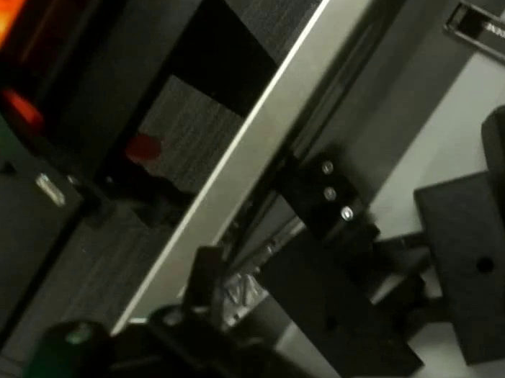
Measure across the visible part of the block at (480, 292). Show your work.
Physical span ~ 7.6 cm
Edges: (449, 180), (500, 360)
Apparent span = sqrt((500 - 449)**2 + (360 - 180)**2) = 187 px
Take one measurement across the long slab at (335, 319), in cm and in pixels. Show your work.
Physical span ~ 3.1 cm
Edges: (311, 341), (365, 294)
Apparent span = sqrt((365 - 311)**2 + (341 - 294)**2) = 72 px
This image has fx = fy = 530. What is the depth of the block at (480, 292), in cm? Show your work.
Depth = focal length * physical span / apparent span = 530 * 7.6 / 187 = 21.5 cm
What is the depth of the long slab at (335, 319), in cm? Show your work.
Depth = focal length * physical span / apparent span = 530 * 3.1 / 72 = 22.8 cm
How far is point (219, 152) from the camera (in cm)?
112.8
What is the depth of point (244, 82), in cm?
58.7
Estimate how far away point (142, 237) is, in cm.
117.5
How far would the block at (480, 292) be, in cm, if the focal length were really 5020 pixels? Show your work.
Depth = focal length * physical span / apparent span = 5020 * 7.6 / 187 = 204.0 cm
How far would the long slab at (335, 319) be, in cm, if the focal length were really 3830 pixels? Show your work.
Depth = focal length * physical span / apparent span = 3830 * 3.1 / 72 = 164.9 cm
